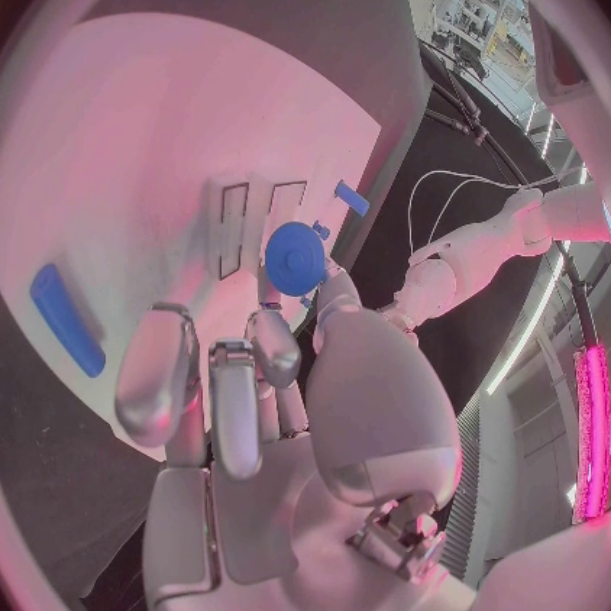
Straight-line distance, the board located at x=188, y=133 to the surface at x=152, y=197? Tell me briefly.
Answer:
Just about 29 millimeters.
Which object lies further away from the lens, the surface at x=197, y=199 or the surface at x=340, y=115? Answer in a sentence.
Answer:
The surface at x=340, y=115 is further away.
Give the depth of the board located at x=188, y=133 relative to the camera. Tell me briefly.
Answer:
Roughly 70 millimeters from the viewpoint.
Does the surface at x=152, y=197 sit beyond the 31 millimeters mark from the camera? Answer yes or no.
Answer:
Yes.
